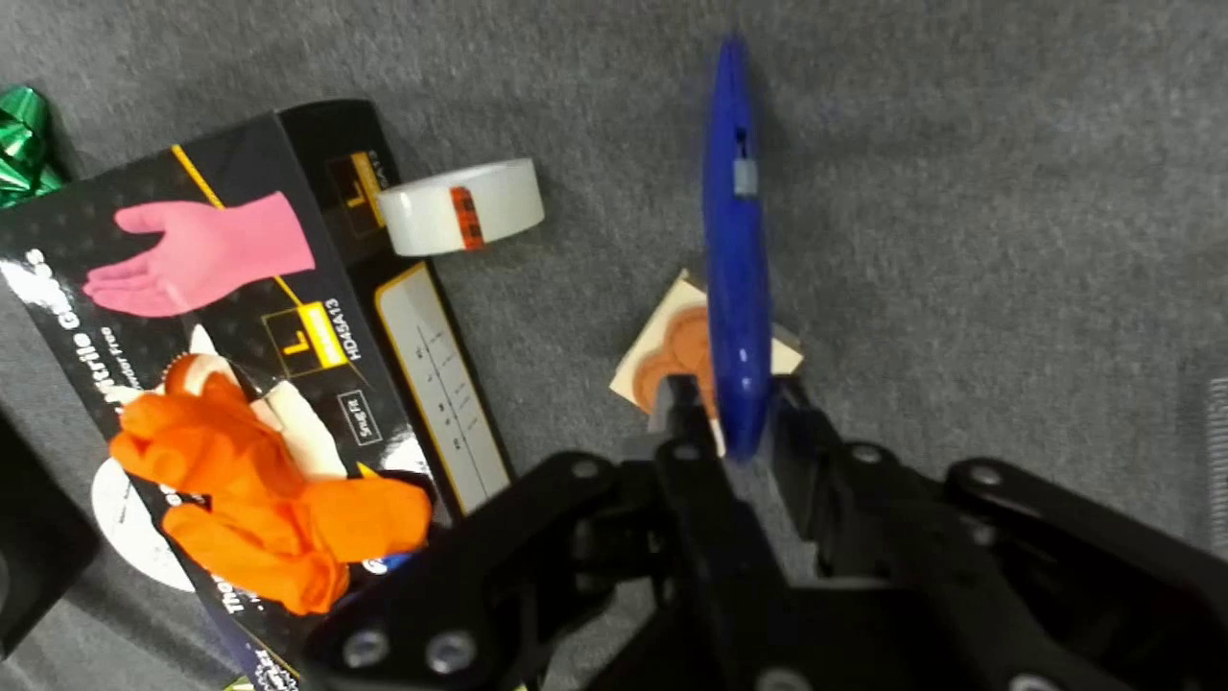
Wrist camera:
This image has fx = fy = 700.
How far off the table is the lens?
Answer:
257 mm
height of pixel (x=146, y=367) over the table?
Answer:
60 mm
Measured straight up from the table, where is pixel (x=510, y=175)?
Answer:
26 mm
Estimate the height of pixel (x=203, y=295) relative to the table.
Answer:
60 mm
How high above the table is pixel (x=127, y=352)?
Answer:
60 mm
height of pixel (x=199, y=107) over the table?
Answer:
0 mm
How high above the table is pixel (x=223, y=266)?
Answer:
58 mm
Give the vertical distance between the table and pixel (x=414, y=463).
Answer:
56 mm
